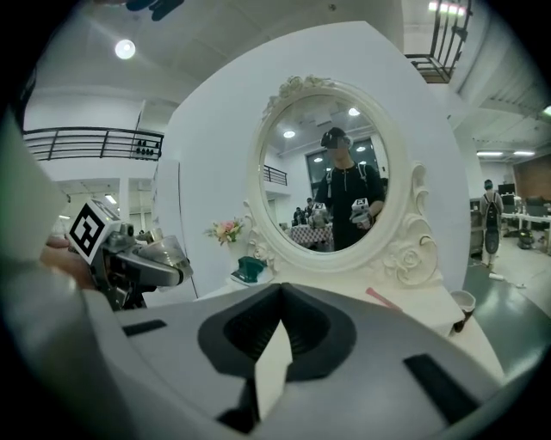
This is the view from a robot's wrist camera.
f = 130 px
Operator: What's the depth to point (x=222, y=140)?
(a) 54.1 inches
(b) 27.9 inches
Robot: (b) 27.9 inches
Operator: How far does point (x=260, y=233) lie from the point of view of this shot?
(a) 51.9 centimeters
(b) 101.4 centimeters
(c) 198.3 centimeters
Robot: (a) 51.9 centimeters
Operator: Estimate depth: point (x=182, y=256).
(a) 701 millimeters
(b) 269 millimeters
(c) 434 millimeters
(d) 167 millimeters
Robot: (d) 167 millimeters
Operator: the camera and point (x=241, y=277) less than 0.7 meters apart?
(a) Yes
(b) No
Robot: (a) Yes
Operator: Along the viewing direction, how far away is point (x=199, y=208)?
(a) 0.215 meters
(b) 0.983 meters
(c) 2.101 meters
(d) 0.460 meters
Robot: (b) 0.983 meters
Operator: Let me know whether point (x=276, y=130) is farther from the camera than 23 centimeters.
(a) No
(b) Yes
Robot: (b) Yes
